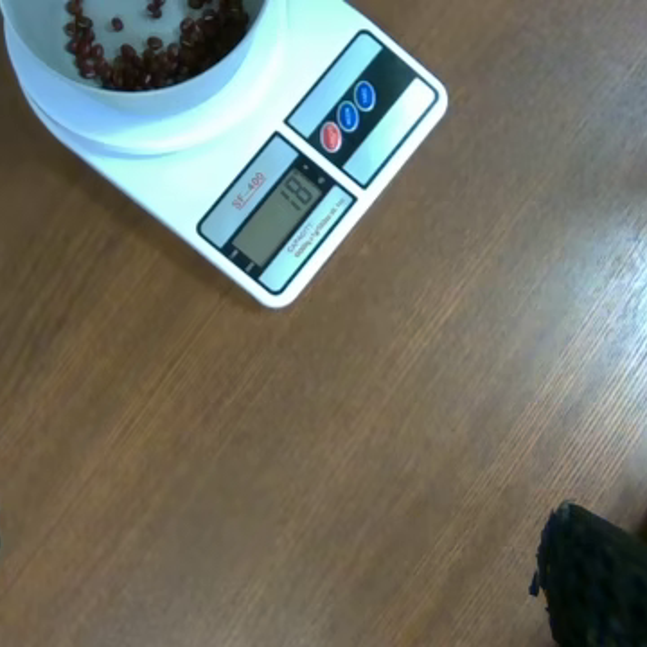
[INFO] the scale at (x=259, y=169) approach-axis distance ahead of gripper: 0.235m
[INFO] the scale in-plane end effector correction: 0.009m left and 0.011m up
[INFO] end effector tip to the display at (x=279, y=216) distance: 0.226m
